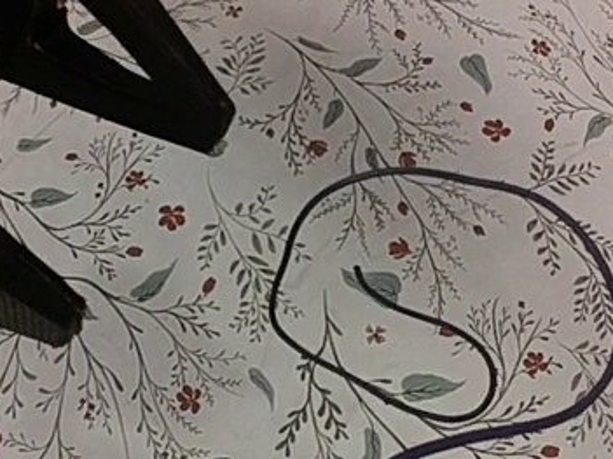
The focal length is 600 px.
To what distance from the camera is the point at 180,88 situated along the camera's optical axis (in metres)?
0.126

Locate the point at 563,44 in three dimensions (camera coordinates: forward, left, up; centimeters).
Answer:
(37.4, -17.8, 12.9)

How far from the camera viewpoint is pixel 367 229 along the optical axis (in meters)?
0.328

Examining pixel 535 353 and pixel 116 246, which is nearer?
pixel 535 353

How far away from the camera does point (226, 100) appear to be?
12.7 cm

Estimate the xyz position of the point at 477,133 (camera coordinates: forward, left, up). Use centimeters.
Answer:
(34.8, -10.4, 5.8)

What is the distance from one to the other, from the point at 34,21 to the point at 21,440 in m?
0.246

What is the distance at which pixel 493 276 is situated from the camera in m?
0.313

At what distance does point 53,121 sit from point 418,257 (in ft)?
0.822

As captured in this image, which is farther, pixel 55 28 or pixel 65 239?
pixel 65 239

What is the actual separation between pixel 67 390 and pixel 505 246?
10.02 inches

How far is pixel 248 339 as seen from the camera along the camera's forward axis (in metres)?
0.307

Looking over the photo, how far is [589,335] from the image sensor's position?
29.7 centimetres

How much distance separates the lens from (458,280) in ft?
1.028

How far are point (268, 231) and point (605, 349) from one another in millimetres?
199

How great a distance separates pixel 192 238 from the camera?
33.1 cm

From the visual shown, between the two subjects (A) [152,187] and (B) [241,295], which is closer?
(B) [241,295]

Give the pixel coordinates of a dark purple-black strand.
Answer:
[585,407]
